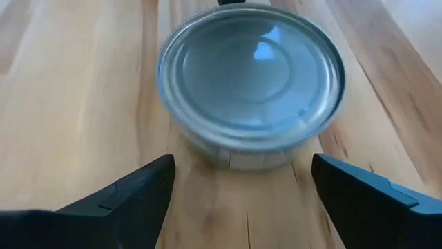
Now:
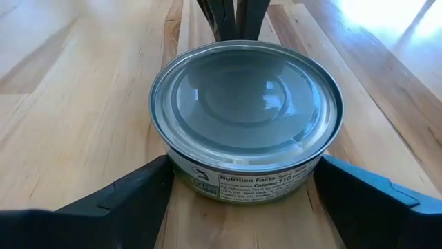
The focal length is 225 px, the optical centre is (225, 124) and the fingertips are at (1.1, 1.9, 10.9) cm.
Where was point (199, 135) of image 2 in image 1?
[206, 112]
